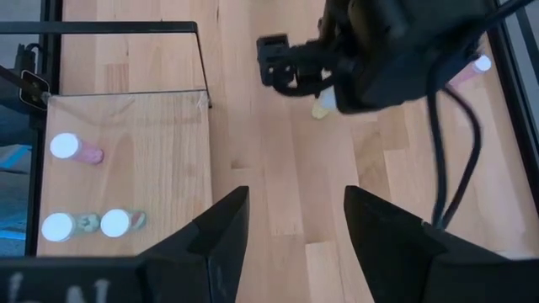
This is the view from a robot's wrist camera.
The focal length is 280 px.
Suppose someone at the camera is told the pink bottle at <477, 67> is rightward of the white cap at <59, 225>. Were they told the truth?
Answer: yes
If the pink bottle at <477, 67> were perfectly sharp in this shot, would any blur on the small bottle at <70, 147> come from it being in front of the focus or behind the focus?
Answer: in front of the focus
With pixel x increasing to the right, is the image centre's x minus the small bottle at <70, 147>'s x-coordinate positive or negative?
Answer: positive
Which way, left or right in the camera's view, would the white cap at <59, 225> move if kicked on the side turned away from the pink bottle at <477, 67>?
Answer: right
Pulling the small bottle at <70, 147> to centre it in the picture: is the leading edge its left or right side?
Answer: right
